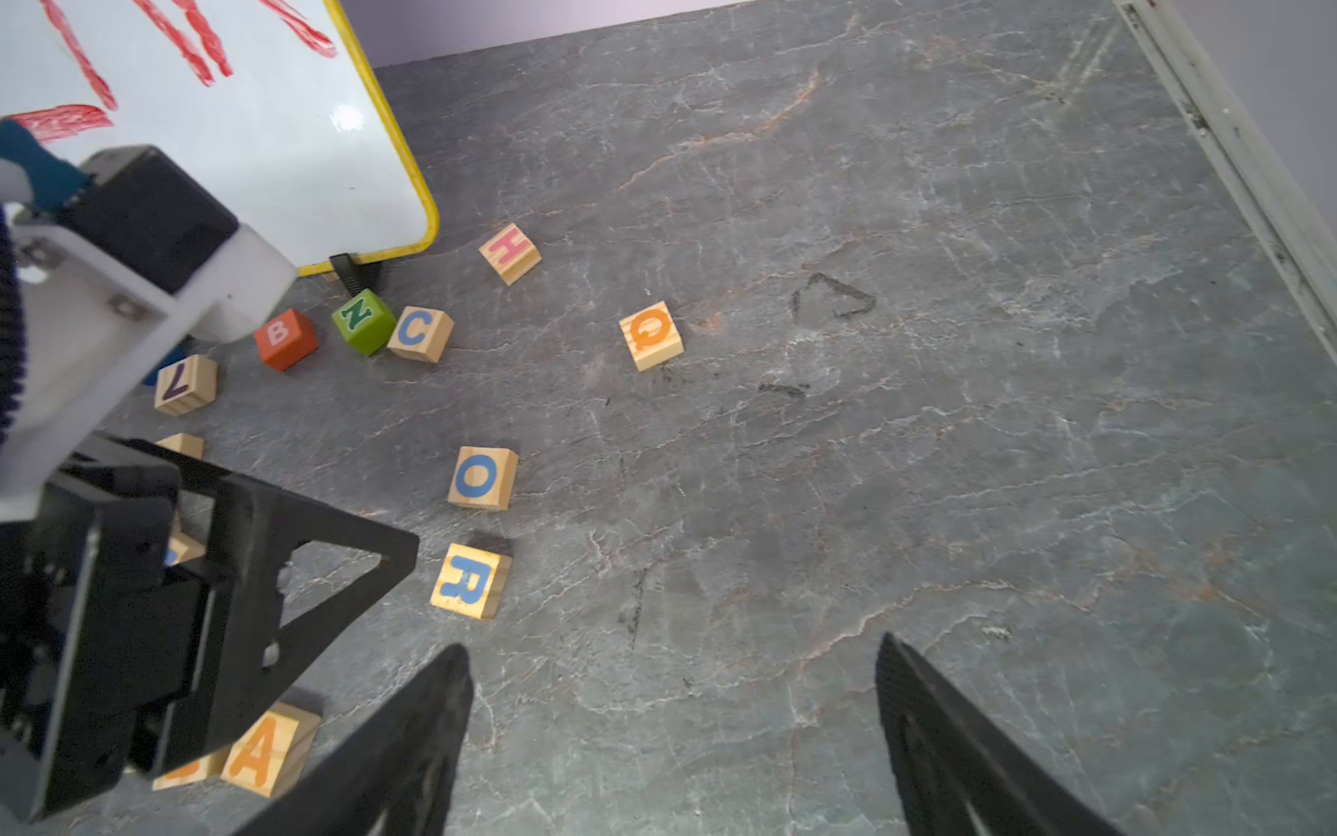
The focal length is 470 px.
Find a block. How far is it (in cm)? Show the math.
Pixel: (471, 582)
Edges: (441, 572), (502, 590)
Size in pixels = √((502 - 441)² + (590 - 572)²) = 64 px
True size ≈ 3.3 cm
Depth = focal length × true size / size in pixels = 470 × 3.3 / 64 = 24.2 cm
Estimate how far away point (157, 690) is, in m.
0.112
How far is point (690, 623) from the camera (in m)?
0.230
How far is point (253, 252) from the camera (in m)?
0.132
